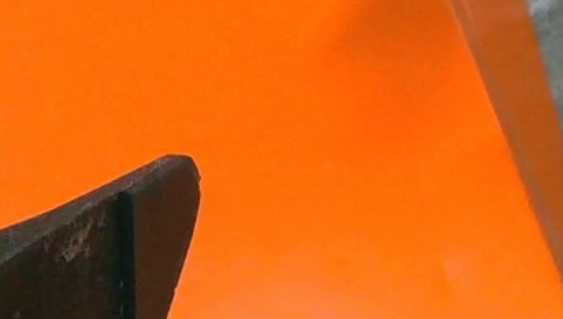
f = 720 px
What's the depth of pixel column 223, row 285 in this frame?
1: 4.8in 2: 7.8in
2: 7.8in
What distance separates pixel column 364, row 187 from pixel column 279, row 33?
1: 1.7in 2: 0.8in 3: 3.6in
1: 1.7in
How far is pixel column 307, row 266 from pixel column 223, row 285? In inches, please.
1.0in.
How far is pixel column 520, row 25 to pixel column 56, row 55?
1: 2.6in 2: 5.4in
2: 5.4in
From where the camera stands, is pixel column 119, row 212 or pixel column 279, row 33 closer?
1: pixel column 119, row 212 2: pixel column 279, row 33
1: pixel column 119, row 212
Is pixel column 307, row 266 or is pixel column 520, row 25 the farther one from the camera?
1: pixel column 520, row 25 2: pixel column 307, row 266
1: pixel column 520, row 25
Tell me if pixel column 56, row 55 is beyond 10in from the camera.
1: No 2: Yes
1: No
